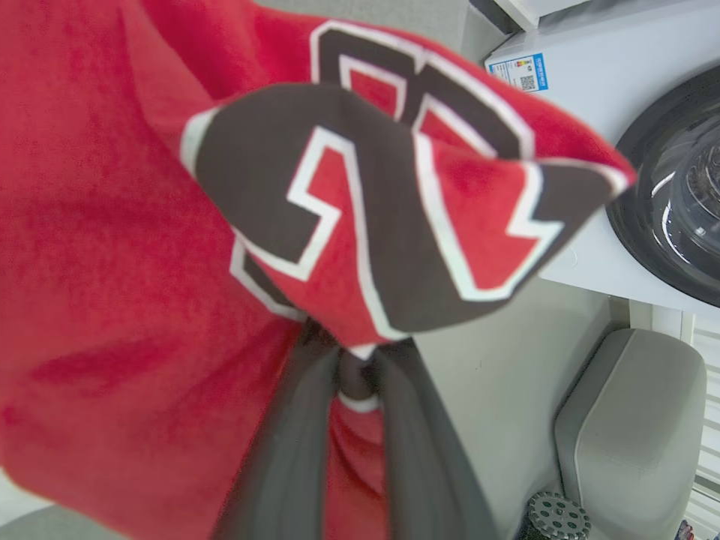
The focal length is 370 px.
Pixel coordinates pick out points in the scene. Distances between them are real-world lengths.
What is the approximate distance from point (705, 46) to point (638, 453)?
1308 millimetres

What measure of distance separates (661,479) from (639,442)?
0.153 meters

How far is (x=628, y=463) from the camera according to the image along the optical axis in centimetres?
124.6

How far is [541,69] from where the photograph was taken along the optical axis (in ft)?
2.283

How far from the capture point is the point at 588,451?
129.5cm

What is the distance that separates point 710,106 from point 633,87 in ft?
0.457

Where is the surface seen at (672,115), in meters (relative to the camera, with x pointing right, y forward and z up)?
(0.481, 0.555, 0.237)

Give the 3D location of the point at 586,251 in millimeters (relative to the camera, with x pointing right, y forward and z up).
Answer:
(568, 926, 46)

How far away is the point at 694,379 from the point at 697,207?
1200 mm

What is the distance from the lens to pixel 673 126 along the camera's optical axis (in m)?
0.551

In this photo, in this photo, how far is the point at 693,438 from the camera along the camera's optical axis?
1440 mm

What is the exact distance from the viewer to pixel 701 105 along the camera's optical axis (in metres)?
0.510

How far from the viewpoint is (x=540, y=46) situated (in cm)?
67.3

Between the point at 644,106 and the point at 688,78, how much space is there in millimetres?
79

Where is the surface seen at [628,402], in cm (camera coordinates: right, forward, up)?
(103.5, 141.5, -51.2)

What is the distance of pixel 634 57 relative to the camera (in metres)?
0.570

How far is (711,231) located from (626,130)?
22.5cm

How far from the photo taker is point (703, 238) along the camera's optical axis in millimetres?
633
